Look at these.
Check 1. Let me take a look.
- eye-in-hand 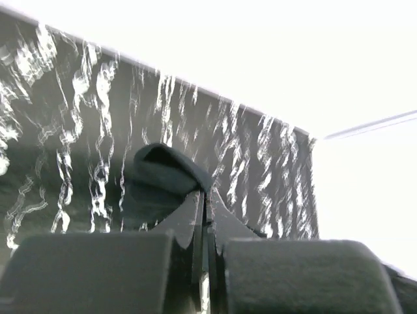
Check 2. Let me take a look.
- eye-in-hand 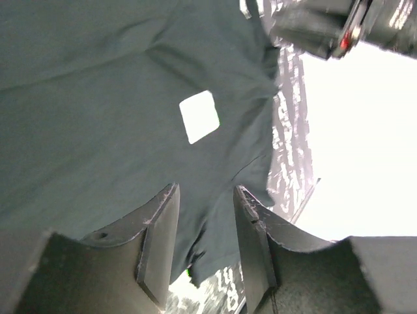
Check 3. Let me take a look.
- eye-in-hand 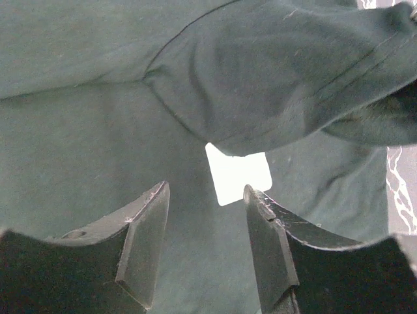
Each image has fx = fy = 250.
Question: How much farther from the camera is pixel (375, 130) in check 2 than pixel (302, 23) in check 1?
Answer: 13.1 cm

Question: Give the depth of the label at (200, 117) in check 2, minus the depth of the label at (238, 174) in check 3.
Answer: 9.8 cm

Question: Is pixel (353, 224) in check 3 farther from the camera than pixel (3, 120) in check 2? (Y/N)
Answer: Y

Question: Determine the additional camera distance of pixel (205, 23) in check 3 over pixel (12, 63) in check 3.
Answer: 4.8 cm

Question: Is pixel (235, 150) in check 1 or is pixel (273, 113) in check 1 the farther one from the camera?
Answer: pixel (273, 113) in check 1

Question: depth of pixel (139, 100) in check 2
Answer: 23.5 cm

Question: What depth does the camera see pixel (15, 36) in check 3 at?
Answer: 14.8 cm

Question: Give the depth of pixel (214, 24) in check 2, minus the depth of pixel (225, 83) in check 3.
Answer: 12.3 cm

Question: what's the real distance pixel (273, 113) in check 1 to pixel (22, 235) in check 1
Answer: 69.1 cm

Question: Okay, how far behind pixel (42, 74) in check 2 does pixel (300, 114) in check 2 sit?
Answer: 36.4 cm

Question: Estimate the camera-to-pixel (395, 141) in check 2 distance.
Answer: 56.3 cm

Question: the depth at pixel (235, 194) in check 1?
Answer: 65.0 cm

